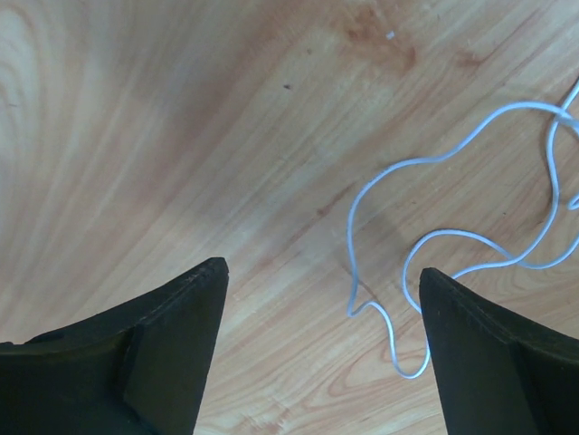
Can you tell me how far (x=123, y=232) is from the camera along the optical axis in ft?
0.605

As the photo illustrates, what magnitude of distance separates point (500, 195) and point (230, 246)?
115mm

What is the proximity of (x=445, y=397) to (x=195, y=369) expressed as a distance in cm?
7.5

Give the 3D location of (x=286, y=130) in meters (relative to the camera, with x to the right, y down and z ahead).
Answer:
(-0.001, -0.032, 0.145)

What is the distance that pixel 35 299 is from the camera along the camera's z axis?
0.720 ft

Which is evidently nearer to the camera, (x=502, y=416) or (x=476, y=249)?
(x=502, y=416)

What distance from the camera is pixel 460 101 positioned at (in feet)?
0.421

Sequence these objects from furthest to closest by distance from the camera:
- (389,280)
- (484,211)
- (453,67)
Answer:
1. (389,280)
2. (484,211)
3. (453,67)

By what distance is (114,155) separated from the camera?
16.4 centimetres

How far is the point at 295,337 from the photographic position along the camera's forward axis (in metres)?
0.202

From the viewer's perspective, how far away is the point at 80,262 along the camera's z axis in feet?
0.654

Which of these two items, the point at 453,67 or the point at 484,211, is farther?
the point at 484,211

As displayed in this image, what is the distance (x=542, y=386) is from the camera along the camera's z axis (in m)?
0.061

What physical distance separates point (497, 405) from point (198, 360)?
0.274 ft

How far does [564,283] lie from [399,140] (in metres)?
0.098

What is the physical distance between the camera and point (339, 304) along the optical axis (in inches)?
7.26

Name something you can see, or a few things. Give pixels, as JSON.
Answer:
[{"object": "loose white cable", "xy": [558, 153]}]

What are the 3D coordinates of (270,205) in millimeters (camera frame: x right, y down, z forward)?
(-7, -5, 163)
